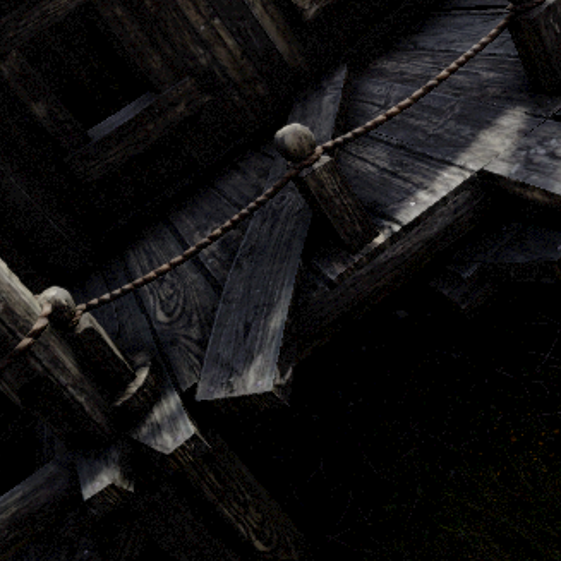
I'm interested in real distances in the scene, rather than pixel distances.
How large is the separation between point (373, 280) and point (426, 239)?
385mm

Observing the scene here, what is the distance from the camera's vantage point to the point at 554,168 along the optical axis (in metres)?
3.02

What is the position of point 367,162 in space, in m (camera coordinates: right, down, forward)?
(0.57, -0.82, 3.88)

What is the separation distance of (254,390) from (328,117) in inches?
98.9

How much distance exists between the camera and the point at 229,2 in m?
4.60

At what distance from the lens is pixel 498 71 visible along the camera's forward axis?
3975mm

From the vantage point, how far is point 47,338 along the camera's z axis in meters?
2.66

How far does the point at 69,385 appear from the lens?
2.73 m

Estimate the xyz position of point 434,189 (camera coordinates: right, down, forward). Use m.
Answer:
(0.86, -0.53, 3.32)

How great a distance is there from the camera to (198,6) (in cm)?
452

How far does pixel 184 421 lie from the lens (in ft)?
9.18

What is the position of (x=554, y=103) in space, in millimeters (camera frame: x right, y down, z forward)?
(1544, -1024, 3410)

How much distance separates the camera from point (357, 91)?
184 inches

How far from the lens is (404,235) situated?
10.6 ft

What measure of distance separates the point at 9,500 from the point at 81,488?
1.90 ft
